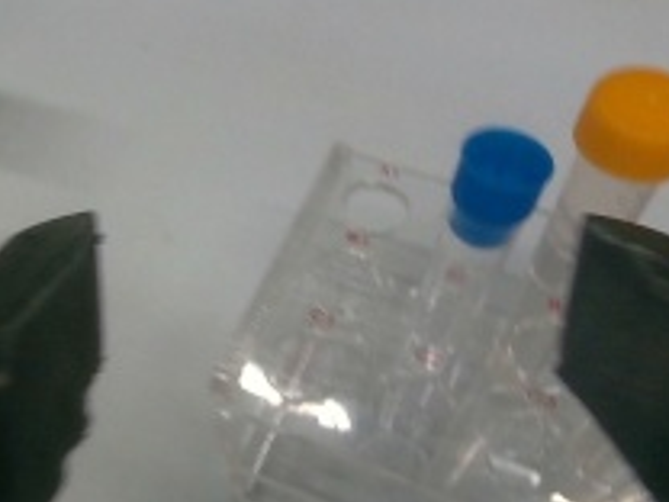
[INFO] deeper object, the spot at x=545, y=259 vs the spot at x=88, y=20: the spot at x=88, y=20
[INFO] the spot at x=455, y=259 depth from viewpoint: 17.1 centimetres
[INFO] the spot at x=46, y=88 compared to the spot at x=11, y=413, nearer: the spot at x=11, y=413
